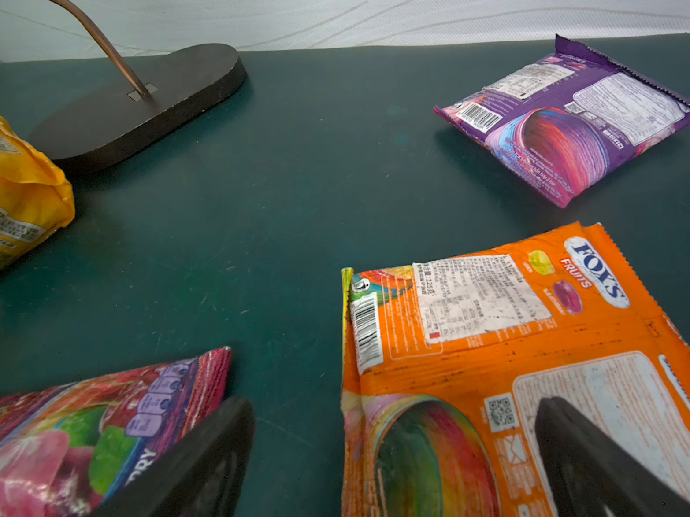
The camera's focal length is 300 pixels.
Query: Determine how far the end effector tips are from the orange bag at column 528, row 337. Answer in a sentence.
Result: The orange bag is located 8.0cm from the end effector's fingertips.
